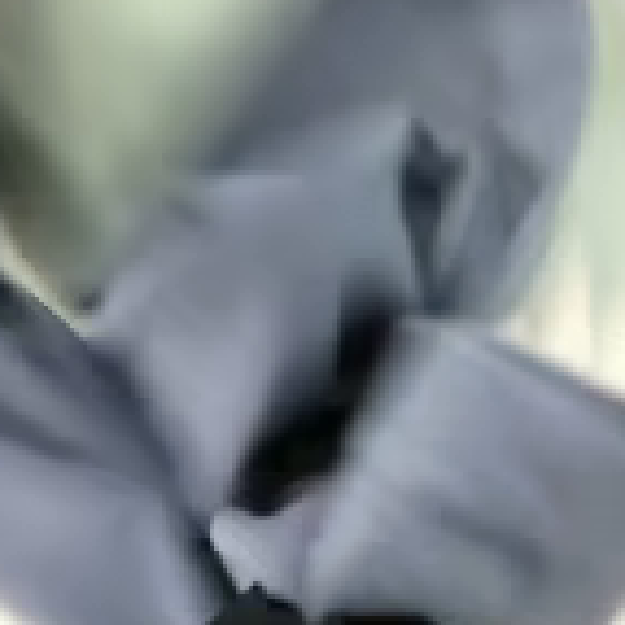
* **the spot at (531, 286) depth value:** 25.8 centimeters
* **Euclidean distance the spot at (622, 334) to the spot at (618, 146):** 4.6 centimeters
* **the spot at (605, 120) ↔ the spot at (531, 286) distance:** 4.5 centimeters
